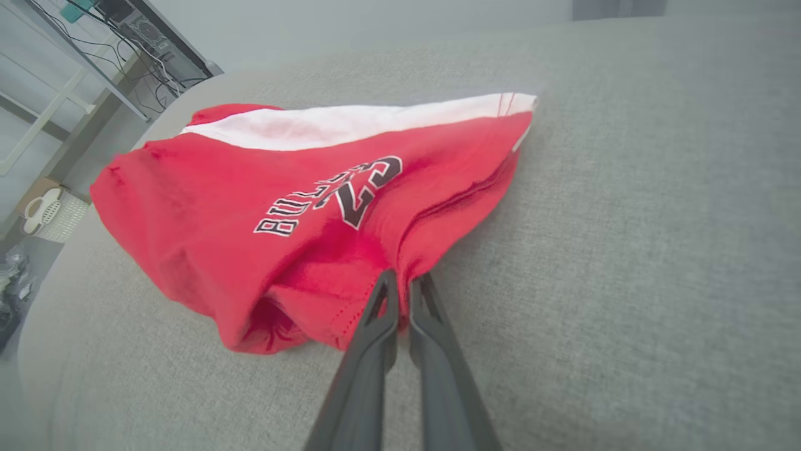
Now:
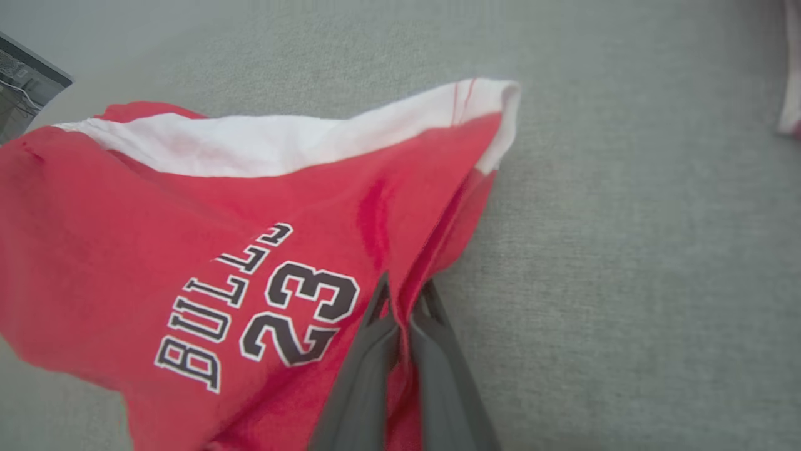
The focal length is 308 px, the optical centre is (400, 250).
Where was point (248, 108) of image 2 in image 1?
hidden
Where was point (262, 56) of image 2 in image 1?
hidden
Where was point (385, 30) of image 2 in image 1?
[597, 127]
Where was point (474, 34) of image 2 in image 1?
[721, 167]
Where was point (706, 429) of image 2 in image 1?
out of view
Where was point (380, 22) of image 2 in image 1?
[590, 116]
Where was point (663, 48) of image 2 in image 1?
out of view
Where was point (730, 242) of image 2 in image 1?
out of view
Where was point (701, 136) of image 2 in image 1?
out of view
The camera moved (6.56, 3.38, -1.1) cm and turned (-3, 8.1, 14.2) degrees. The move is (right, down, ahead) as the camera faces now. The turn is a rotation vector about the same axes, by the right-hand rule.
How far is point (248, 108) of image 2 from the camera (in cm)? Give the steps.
Same point in image 1: hidden, so can't triangulate
Estimated depth ≈ 19.2 cm
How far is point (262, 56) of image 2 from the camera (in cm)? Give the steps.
Same point in image 1: hidden, so can't triangulate
Estimated depth ≈ 20.9 cm
